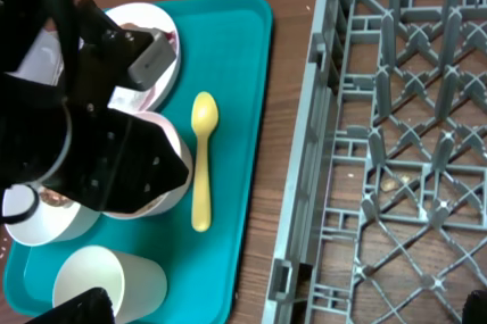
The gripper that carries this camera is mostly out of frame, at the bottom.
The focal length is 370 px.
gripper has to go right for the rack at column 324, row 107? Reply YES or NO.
YES
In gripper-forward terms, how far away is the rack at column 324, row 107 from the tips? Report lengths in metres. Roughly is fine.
0.26m
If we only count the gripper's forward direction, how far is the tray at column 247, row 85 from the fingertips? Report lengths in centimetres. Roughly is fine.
36cm
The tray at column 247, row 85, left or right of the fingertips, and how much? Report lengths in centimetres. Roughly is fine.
5cm to the left
